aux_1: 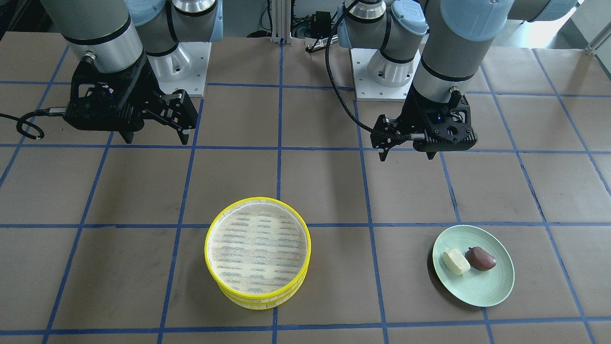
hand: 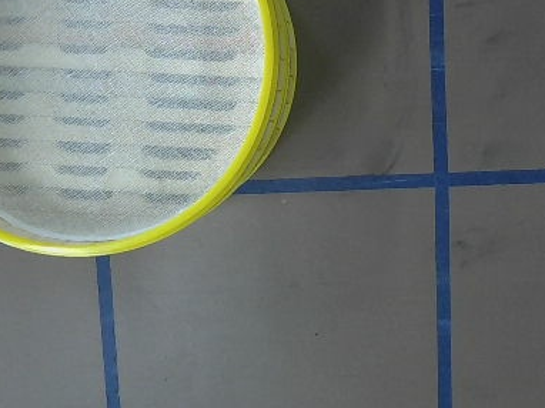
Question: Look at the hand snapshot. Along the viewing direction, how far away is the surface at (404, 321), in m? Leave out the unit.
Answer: 0.468

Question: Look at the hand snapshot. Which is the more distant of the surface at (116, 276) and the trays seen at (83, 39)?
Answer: surface at (116, 276)

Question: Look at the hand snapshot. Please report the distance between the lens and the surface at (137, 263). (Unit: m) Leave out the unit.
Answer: 0.488

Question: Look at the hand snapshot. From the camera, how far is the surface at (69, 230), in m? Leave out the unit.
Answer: 0.375

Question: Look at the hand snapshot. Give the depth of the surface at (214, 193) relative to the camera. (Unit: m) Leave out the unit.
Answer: 0.322

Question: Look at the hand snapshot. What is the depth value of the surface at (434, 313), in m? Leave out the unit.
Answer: 0.465

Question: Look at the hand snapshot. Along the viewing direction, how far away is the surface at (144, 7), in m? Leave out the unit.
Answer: 0.373

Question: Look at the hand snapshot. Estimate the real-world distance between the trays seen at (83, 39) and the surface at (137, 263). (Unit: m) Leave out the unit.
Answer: 0.173

